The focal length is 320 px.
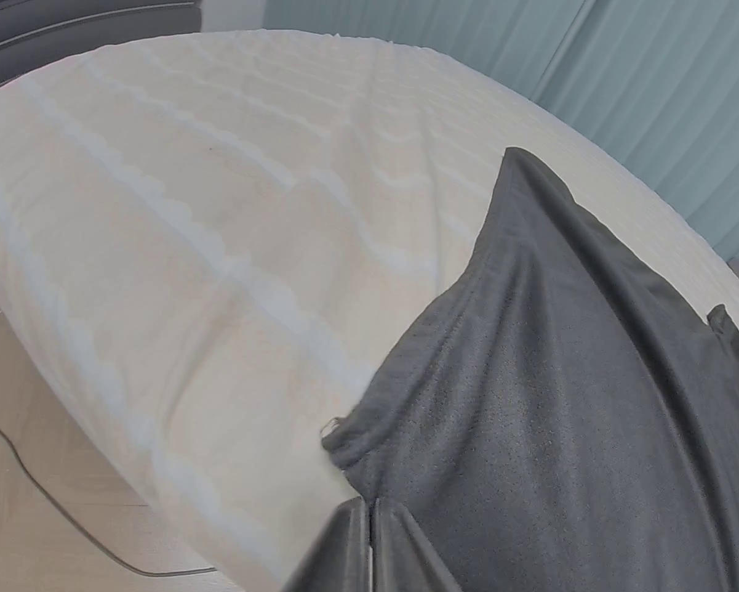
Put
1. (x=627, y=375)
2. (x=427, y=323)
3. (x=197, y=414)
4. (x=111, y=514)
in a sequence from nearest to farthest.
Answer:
(x=197, y=414)
(x=427, y=323)
(x=627, y=375)
(x=111, y=514)

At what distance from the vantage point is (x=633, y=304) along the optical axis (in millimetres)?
212

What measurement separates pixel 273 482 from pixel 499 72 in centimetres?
175.6

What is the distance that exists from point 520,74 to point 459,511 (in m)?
1.716

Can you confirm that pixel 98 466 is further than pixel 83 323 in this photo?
Yes

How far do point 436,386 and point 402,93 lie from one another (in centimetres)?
44.6

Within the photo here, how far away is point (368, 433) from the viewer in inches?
4.04

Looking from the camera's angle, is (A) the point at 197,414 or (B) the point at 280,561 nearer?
(B) the point at 280,561

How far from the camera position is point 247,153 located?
20.5 centimetres

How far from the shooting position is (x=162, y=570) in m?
0.301

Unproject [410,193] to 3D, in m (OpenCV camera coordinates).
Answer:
(0.029, -0.073, 0.226)

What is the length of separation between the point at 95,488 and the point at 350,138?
583mm

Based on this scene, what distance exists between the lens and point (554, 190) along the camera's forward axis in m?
0.290

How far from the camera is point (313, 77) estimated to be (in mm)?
372

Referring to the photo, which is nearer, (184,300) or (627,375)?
(184,300)

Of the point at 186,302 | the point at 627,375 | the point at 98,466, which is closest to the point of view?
the point at 186,302

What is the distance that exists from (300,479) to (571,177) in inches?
22.14

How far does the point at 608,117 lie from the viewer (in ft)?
3.733

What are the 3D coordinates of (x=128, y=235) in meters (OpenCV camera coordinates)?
(-0.119, -0.033, 0.137)

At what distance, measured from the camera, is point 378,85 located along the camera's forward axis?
0.418 meters

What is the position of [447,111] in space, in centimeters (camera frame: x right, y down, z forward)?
(11.2, -27.3, 43.7)

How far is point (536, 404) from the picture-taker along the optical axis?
13.2 centimetres

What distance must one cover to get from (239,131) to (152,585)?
0.571m
